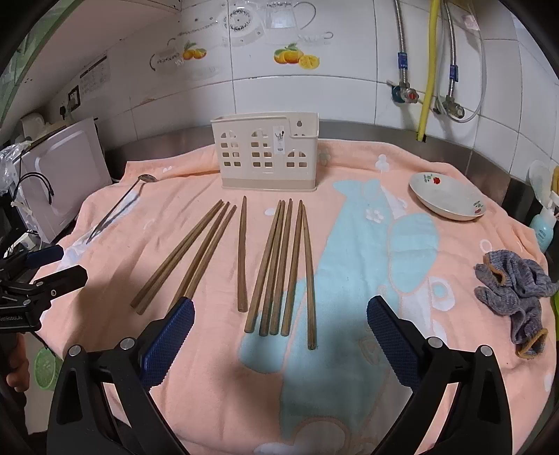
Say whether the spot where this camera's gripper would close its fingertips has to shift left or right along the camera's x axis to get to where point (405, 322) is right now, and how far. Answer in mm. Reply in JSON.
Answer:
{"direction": "right", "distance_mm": 53}

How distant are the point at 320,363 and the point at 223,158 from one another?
0.37m

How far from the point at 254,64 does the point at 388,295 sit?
0.51m

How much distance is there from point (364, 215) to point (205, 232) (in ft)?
0.82

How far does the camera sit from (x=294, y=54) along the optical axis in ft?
1.11

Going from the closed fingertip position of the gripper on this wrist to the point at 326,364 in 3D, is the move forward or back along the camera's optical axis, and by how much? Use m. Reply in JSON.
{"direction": "forward", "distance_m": 0.031}

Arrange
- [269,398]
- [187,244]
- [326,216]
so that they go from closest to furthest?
[269,398]
[187,244]
[326,216]

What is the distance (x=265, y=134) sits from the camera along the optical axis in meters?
0.33

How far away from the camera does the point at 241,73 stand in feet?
1.24

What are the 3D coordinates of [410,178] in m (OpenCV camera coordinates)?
(0.275, -0.125, 0.378)

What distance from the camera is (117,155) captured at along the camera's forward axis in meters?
0.51

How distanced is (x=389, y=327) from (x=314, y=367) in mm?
108

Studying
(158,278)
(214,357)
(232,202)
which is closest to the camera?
(214,357)

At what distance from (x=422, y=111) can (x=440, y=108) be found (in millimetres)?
54

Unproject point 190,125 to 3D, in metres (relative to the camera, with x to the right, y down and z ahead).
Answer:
(-0.228, -0.290, 0.470)

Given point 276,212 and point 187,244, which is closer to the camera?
point 187,244

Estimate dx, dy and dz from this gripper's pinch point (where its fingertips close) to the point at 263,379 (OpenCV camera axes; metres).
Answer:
(-0.014, 0.082, 0.023)

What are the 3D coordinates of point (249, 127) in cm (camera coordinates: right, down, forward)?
(-5.1, -18.7, 32.9)

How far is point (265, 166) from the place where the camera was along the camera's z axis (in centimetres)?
37.3

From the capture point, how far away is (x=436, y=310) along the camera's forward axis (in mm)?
183

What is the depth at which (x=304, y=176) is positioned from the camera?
379 millimetres

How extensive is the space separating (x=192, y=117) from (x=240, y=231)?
37.4 cm

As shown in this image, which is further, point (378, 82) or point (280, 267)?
point (378, 82)

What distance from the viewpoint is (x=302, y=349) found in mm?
173

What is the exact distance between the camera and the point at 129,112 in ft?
1.44

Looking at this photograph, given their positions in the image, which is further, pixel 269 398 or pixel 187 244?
pixel 187 244

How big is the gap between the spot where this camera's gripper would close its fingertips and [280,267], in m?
0.12
